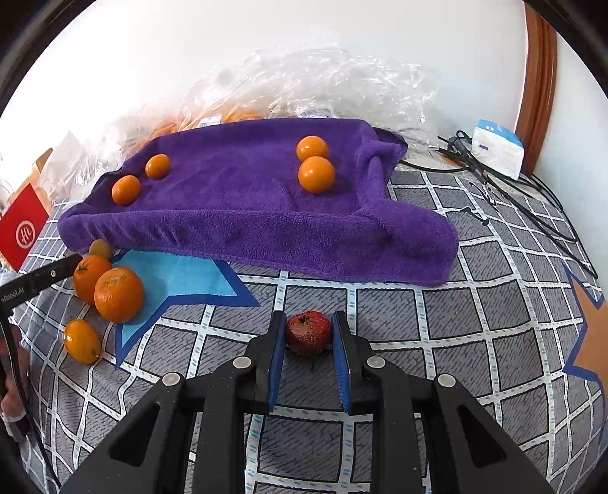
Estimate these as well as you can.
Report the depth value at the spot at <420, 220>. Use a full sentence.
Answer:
From where the picture was taken, the spot at <420, 220> is about 123 mm away.
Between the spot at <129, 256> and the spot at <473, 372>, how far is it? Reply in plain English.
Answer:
Straight-line distance, the spot at <473, 372> to the spot at <129, 256>: 269 mm.
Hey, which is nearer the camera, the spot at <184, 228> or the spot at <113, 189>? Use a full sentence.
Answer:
Of the spot at <184, 228> and the spot at <113, 189>, nearest the camera position is the spot at <184, 228>.
